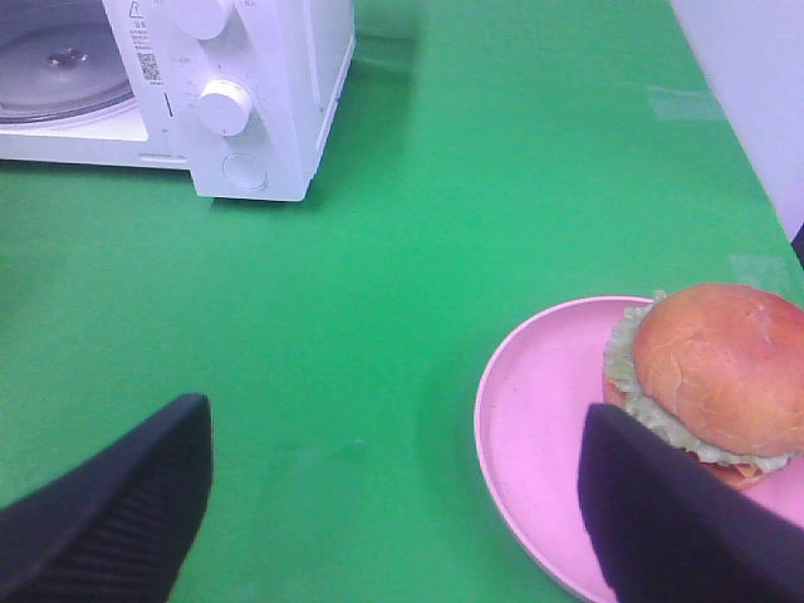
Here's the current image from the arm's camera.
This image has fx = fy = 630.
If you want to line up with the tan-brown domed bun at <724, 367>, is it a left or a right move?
The tan-brown domed bun at <724, 367>? right.
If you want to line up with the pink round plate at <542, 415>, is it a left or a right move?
The pink round plate at <542, 415>? right.
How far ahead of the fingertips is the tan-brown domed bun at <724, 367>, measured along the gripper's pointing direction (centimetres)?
About 17.8 centimetres along the axis.
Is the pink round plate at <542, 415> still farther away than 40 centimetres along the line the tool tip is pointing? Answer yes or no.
No.
